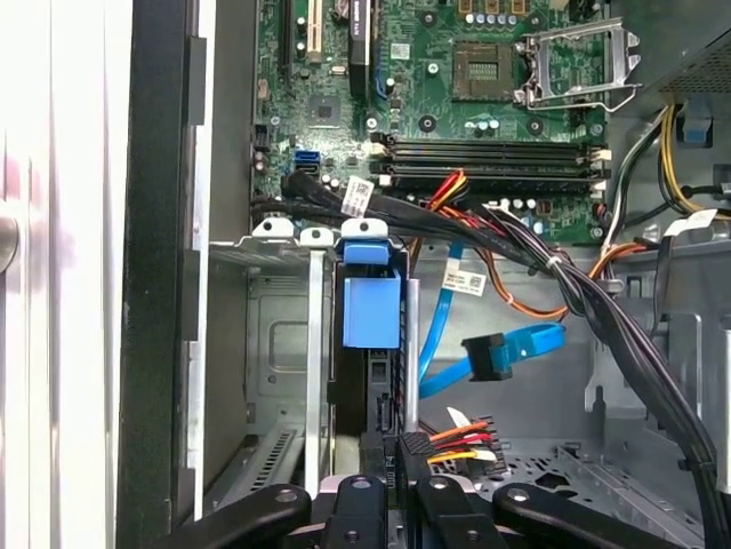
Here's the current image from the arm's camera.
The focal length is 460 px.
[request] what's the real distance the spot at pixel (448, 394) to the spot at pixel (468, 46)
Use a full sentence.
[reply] The distance of the spot at pixel (448, 394) from the spot at pixel (468, 46) is about 24.4cm.
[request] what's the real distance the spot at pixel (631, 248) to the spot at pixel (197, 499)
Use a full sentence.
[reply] The distance of the spot at pixel (631, 248) from the spot at pixel (197, 499) is about 27.5cm.
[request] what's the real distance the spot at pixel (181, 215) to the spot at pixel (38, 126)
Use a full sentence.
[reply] The distance of the spot at pixel (181, 215) from the spot at pixel (38, 126) is about 26.5cm.
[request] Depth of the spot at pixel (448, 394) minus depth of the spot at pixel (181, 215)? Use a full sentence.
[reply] The range offset of the spot at pixel (448, 394) beyond the spot at pixel (181, 215) is 16.9cm.
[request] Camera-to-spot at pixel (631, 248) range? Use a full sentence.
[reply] Measured from the camera, the spot at pixel (631, 248) is 28.2cm away.
